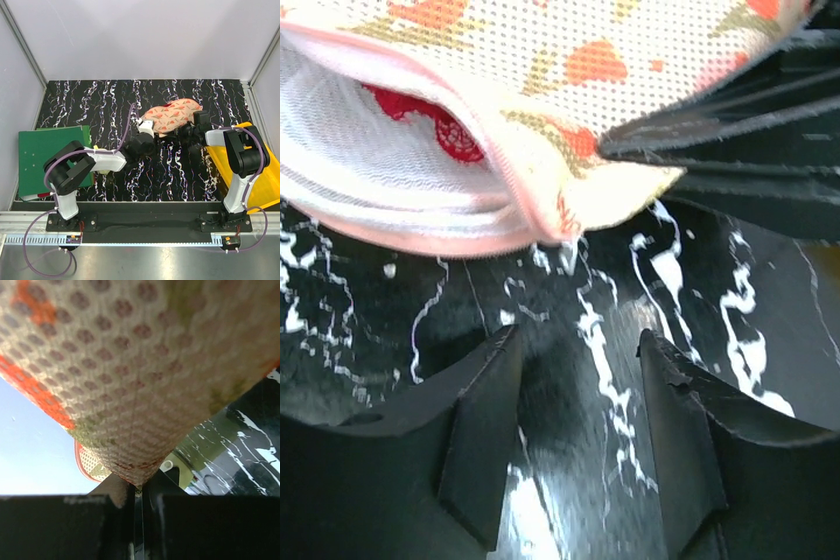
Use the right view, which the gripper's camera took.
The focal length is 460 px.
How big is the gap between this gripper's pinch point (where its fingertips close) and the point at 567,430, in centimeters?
5.7

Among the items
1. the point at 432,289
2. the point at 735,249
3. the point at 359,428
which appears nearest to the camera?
the point at 359,428

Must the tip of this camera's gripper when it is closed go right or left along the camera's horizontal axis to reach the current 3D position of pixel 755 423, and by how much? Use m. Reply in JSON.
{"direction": "right", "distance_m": 0.025}

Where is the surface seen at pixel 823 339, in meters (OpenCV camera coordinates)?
(0.140, 0.032, 0.232)

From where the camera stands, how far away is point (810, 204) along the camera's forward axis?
0.445 ft

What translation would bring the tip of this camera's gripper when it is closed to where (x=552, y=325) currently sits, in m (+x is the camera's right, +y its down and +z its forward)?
(-0.011, -0.002, 0.044)

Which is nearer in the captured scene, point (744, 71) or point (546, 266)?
point (744, 71)

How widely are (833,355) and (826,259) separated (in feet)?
0.174

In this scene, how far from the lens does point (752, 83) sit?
0.517 feet

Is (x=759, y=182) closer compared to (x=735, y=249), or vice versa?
(x=759, y=182)

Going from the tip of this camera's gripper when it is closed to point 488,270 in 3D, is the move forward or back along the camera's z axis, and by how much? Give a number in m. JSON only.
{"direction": "forward", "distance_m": 0.041}

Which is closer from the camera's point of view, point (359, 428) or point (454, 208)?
point (359, 428)

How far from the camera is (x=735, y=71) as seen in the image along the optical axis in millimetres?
156

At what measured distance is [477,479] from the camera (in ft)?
0.313

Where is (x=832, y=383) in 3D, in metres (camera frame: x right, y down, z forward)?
(0.144, 0.055, 0.229)

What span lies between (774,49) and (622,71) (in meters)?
0.054

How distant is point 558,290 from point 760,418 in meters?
0.127

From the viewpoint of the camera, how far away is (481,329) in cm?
18.5

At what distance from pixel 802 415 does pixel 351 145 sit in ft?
0.754

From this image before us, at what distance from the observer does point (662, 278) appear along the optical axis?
0.694 ft

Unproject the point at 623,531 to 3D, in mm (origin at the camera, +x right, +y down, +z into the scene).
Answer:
(27, 105, 187)

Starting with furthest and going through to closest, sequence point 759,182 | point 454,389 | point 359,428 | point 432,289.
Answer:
point 432,289 → point 759,182 → point 454,389 → point 359,428

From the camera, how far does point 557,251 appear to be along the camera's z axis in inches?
7.85

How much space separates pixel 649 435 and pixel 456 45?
167mm

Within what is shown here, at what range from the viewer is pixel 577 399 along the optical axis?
19.1 centimetres

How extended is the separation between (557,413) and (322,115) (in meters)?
0.135

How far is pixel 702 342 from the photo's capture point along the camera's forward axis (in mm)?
212
